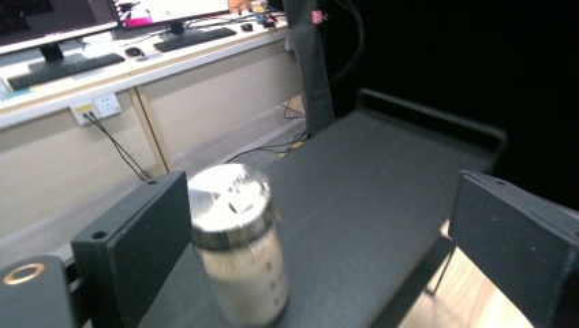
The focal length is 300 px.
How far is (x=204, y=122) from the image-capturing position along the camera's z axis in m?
1.702

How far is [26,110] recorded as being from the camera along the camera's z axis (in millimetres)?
1131

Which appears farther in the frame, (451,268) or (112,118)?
(112,118)

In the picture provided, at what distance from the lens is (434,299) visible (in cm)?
52.8

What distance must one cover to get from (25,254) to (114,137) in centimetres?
65.8

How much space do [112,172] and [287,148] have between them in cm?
103.2

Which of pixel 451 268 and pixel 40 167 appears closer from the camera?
pixel 451 268

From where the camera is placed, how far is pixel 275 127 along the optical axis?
89.03 inches

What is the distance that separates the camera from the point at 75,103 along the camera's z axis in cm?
123.0

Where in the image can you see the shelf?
(381, 164)

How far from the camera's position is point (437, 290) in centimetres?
54.2

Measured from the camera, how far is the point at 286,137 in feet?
6.951

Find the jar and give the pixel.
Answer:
(239, 246)

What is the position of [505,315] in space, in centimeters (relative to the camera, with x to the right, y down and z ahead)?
(36.7, 25.6, 49.9)

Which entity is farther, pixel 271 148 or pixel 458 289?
pixel 271 148

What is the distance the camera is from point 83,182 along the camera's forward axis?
4.531 ft

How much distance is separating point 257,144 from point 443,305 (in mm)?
1682

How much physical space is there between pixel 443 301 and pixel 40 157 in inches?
59.53

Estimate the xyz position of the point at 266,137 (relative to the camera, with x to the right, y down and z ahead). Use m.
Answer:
(-0.164, -0.194, 2.137)
